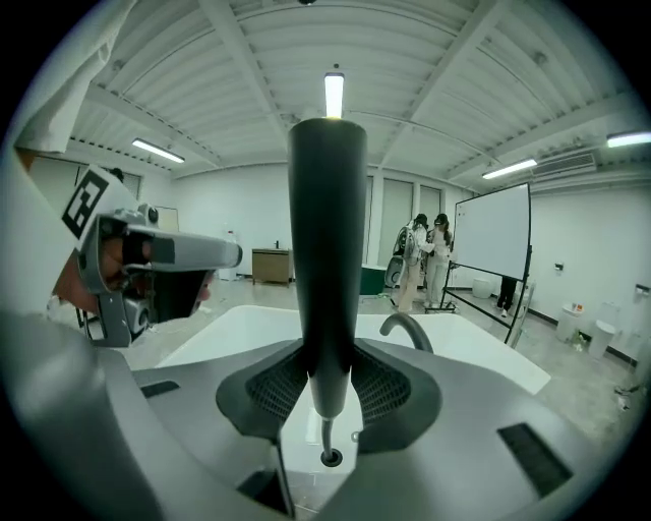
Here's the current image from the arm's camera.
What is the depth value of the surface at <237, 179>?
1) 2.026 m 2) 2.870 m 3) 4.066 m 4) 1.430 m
3) 4.066 m
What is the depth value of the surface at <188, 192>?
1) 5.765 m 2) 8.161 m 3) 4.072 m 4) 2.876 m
3) 4.072 m
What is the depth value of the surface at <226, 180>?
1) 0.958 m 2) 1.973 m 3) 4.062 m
3) 4.062 m
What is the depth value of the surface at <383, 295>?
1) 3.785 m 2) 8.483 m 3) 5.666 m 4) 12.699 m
1) 3.785 m
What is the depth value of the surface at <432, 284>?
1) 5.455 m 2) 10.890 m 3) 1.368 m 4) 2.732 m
4) 2.732 m
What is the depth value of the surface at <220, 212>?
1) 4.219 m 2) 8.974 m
1) 4.219 m
